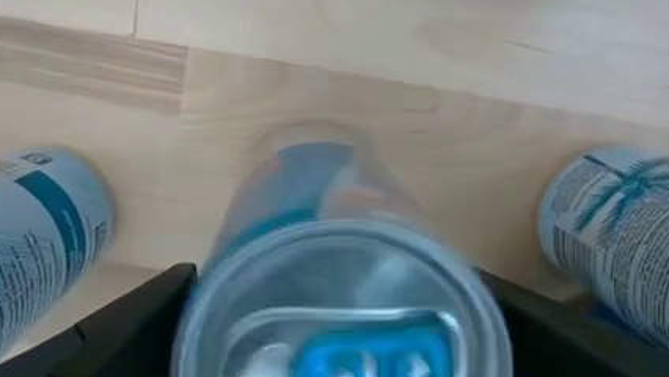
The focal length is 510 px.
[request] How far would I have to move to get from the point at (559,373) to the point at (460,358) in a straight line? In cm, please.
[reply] Around 1.4 centimeters, point to point.
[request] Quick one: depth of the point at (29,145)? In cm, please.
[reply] Somewhere near 19.5 centimeters.
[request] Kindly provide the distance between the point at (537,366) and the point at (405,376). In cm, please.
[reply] Just about 2.0 centimeters.
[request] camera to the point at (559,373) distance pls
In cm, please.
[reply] Around 7.6 centimeters.
